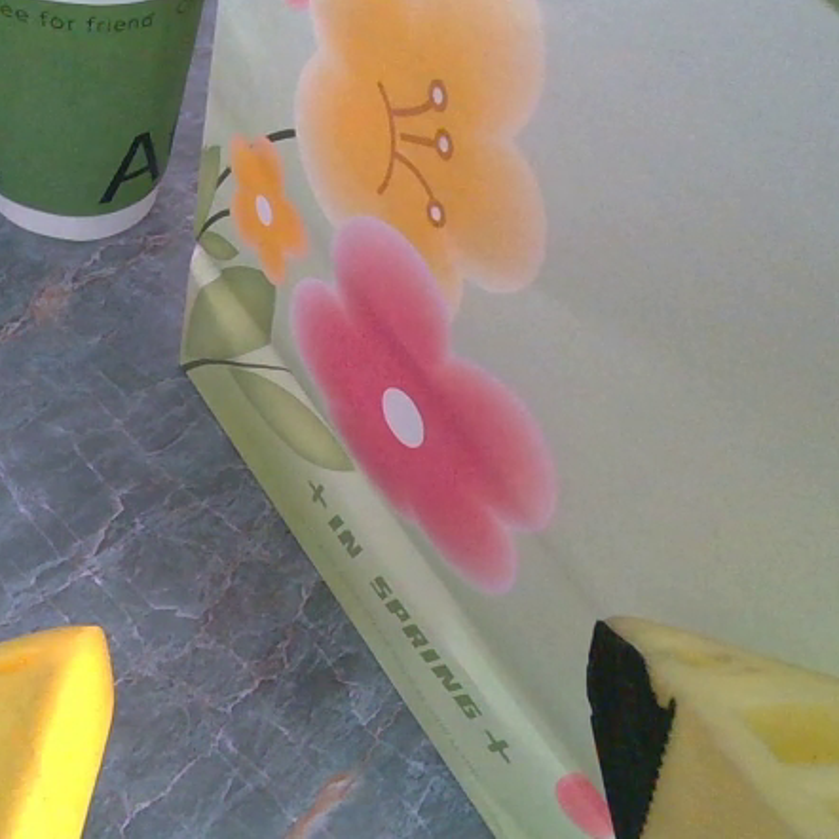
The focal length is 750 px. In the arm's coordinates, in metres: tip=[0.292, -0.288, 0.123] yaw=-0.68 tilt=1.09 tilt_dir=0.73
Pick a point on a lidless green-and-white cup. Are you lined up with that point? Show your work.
Lidless green-and-white cup: pixel (65, 31)
Spot straight below the gripper: (216, 779)
Error right in the image ≈ -0.065 m
Error up in the image ≈ 0.151 m
Image right, in the arm's axes = (cos(yaw), sin(yaw)) = (cos(-0.68), sin(-0.68)) = (0.778, -0.629)
Image up, in the arm's axes = (-sin(yaw), cos(yaw)) = (0.629, 0.778)
Move = error right × image right + error up × image up = -0.065 × (0.778, -0.629) + 0.151 × (0.629, 0.778) = (0.044, 0.158) m
Goal = tip + move = (0.292, -0.288) + (0.044, 0.158) = (0.336, -0.130) m
Distance to move = √(0.044² + 0.158²) = 0.164 m
Lined up (within 0.02 m)? 0.164 ≥ 0.02, so no
